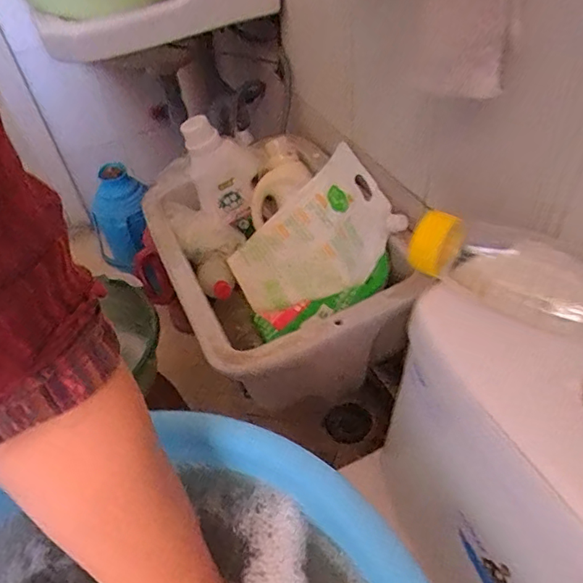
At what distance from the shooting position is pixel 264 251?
85.1 centimetres

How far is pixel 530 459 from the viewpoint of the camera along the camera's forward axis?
316 mm

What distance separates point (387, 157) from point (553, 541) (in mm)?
579

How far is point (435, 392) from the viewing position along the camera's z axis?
408 mm

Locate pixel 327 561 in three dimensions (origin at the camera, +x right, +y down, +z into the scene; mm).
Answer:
(26, 199, 361)

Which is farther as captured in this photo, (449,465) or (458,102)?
(458,102)

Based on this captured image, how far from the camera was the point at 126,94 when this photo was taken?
3.680 feet

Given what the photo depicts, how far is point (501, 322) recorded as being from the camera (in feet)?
1.22

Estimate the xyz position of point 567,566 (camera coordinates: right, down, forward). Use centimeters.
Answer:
(17.5, 17.4, 30.9)

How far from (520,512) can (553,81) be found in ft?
1.06

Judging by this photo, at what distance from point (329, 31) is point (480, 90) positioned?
356 millimetres

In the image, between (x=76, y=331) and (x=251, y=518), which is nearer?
(x=76, y=331)

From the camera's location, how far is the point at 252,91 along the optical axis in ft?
3.53

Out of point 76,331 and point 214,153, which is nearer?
point 76,331

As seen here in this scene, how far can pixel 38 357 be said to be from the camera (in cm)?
22.3

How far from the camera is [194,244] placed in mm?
859

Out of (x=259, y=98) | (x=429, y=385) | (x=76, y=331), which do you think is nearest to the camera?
(x=76, y=331)

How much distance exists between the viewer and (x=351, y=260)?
77.5 cm

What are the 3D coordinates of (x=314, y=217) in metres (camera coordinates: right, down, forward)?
(0.040, -0.129, 0.853)

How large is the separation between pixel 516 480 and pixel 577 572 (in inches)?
2.34

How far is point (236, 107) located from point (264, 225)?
40.5cm

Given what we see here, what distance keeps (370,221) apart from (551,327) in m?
0.43

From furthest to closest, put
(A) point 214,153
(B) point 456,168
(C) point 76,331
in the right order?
(A) point 214,153, (B) point 456,168, (C) point 76,331
